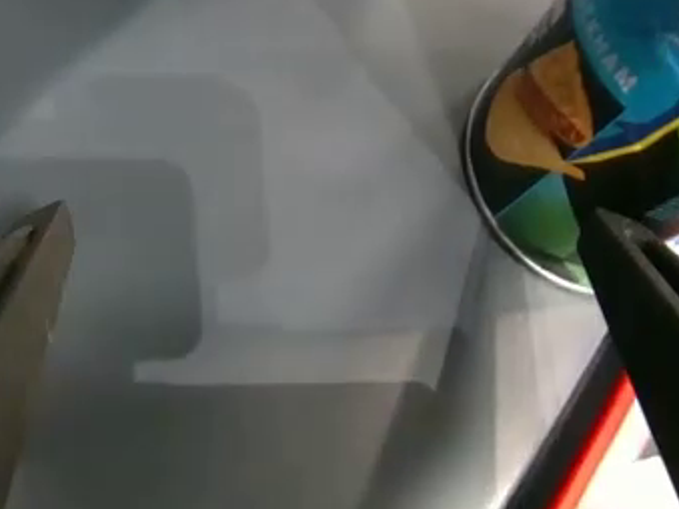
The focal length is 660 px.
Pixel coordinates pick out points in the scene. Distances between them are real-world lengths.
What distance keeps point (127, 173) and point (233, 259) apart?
0.033 meters

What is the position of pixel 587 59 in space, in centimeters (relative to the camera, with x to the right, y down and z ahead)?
(4.4, -3.5, 12.2)

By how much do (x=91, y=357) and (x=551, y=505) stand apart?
0.105 m

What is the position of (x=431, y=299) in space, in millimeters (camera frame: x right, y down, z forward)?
(21, 11, 155)

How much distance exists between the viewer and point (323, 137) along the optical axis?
0.540 ft

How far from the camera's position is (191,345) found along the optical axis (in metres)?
0.142

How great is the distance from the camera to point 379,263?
15.6cm

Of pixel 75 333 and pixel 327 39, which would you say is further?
pixel 327 39

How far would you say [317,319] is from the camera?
149 millimetres

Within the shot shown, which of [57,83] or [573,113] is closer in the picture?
[573,113]

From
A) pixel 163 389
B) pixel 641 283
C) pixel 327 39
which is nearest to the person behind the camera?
pixel 641 283

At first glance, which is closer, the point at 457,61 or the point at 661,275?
the point at 661,275

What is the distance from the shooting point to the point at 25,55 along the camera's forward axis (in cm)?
15.8

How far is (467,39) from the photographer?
0.181 metres

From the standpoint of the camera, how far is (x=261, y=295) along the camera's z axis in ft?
0.487

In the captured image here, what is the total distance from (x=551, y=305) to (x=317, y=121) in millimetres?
72

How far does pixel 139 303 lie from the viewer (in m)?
0.143

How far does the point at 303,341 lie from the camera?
0.147 m

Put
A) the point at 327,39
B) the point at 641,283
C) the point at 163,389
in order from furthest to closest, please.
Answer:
1. the point at 327,39
2. the point at 163,389
3. the point at 641,283

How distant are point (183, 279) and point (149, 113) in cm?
4.4

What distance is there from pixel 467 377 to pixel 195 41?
4.24 inches

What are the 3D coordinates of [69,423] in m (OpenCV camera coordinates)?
(-0.057, 0.036, 0.133)

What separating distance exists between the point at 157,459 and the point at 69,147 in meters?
0.076
